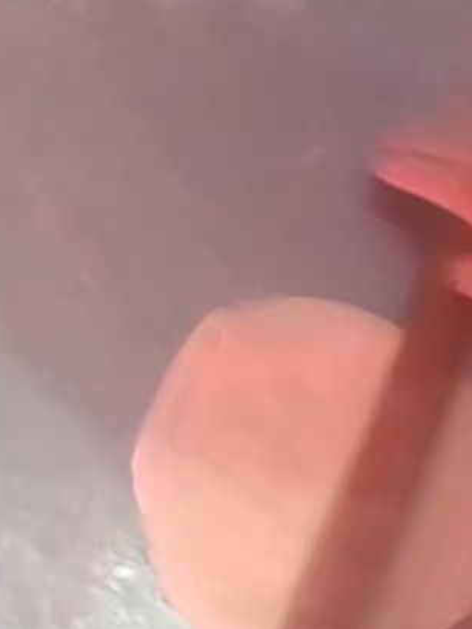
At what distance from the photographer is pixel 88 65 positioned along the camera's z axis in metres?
0.519

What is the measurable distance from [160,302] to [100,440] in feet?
0.257

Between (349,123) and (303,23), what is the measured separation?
0.195ft

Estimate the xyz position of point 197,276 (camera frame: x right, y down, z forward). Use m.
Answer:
(-0.020, -0.019, 0.506)

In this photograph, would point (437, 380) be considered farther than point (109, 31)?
No

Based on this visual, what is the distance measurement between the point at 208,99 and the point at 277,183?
5.8 centimetres

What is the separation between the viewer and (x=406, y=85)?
53.8cm

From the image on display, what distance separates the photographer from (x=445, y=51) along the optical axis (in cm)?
53.7

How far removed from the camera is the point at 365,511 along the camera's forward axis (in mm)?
440

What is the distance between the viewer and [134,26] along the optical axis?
527mm

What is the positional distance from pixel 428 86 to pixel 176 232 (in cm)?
15.4

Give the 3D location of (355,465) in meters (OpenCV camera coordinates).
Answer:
(0.052, 0.067, 0.444)

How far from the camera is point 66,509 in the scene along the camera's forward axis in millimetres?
458

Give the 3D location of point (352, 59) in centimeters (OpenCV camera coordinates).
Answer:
(6.1, -13.5, 53.8)

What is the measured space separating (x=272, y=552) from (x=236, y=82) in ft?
0.799

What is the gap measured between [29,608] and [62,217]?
0.193m

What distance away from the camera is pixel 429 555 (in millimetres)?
445

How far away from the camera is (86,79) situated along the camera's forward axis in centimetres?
51.8

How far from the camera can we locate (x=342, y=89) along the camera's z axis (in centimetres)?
53.5
